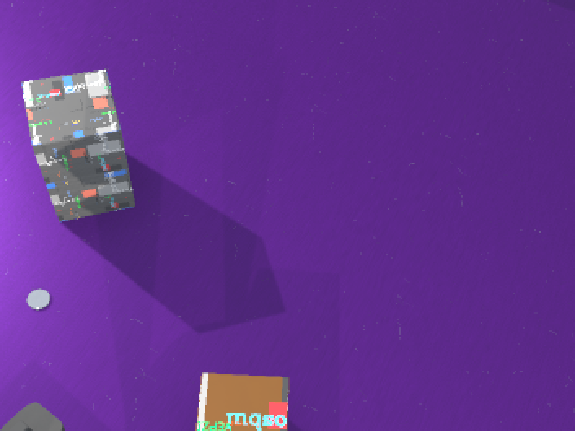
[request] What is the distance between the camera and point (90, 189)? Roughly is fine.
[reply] 0.69 meters.
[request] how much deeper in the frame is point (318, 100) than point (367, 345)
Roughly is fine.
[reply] 0.16 meters.
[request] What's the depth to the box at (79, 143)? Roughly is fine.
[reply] 0.63 meters.
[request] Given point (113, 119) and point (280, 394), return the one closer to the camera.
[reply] Point (280, 394).
